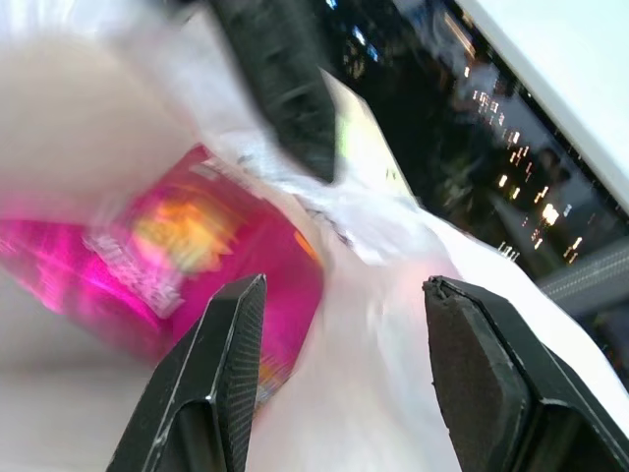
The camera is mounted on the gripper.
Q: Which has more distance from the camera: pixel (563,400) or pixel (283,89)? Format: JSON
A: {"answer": "pixel (283,89)"}
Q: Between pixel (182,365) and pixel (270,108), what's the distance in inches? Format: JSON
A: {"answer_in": 3.3}
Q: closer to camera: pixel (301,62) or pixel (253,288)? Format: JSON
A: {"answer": "pixel (253,288)"}
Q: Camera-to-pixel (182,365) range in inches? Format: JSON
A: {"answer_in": 2.7}
